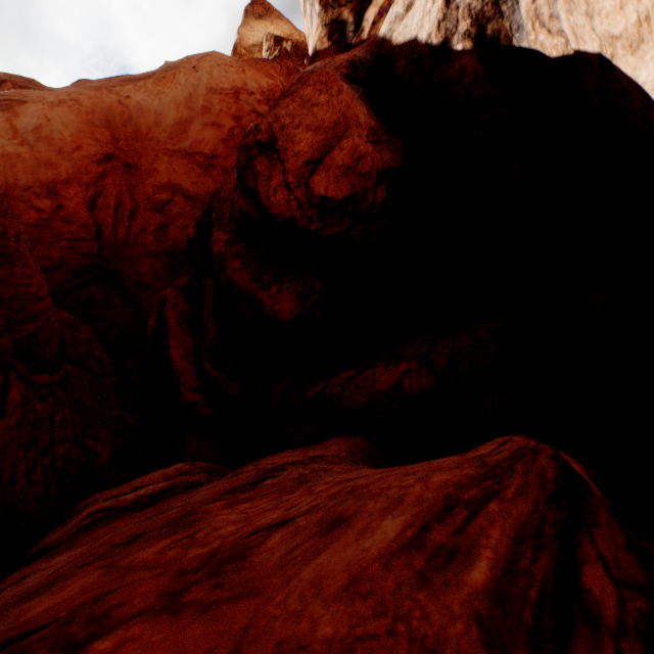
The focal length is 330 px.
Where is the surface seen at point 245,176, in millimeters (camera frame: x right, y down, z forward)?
(-1525, -2829, 6137)

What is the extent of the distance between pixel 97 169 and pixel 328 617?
12382 millimetres

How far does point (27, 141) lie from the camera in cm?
897

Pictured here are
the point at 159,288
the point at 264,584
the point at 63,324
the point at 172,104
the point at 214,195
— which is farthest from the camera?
the point at 159,288

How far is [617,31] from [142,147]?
11692 mm

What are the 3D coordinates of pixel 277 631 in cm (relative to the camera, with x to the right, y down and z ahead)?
(-22, 134, 144)

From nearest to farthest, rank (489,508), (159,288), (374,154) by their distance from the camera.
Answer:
(489,508)
(374,154)
(159,288)

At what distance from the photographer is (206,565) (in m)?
1.88

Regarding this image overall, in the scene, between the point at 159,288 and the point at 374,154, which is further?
the point at 159,288

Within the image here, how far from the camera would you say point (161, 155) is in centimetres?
1045

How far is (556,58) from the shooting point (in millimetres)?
3496

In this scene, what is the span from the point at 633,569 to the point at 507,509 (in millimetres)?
611

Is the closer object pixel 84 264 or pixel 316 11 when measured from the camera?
pixel 84 264

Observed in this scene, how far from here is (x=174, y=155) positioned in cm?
1056

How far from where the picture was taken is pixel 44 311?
4.93 m

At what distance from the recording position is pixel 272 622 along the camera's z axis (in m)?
1.47

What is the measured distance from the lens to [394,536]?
1.88 metres

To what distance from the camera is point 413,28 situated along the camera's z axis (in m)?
5.32

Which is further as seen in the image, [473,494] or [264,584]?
[473,494]

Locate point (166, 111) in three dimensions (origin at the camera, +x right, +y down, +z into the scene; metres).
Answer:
(-4.98, -6.65, 10.11)

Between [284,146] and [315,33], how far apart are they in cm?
1518

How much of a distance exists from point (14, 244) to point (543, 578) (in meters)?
6.73

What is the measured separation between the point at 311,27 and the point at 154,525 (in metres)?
22.4
